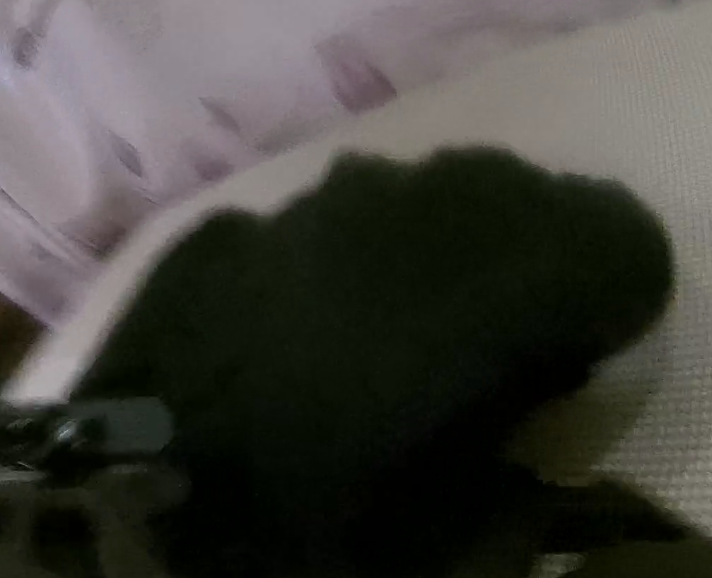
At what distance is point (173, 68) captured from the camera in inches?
19.63

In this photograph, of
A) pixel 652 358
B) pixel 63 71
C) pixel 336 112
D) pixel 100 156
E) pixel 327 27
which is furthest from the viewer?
pixel 100 156

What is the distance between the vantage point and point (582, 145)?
0.733ft

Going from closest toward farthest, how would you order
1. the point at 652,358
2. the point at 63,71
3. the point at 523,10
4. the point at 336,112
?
the point at 652,358, the point at 523,10, the point at 336,112, the point at 63,71

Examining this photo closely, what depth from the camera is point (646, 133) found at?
19.8cm

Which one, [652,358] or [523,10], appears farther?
[523,10]

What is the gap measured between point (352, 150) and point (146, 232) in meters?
0.407

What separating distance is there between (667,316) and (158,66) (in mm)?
535

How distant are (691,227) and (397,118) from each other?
267mm

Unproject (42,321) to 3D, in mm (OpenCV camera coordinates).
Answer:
(-724, 69, 1074)

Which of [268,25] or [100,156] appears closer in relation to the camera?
[268,25]

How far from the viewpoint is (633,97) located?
0.220 m

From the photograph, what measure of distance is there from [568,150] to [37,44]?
2.113ft

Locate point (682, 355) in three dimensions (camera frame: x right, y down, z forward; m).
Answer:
(0.093, 0.018, 0.129)

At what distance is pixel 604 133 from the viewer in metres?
0.218

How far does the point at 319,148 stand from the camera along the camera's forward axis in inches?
17.36

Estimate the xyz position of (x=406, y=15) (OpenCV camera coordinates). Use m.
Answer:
(0.043, -0.216, 0.379)

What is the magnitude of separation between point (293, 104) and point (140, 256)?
0.279 metres

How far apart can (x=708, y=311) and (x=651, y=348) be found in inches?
0.85

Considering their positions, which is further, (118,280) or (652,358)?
(118,280)

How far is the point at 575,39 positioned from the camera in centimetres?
29.3

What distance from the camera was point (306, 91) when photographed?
0.472 m

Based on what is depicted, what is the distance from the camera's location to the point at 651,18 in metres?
0.252
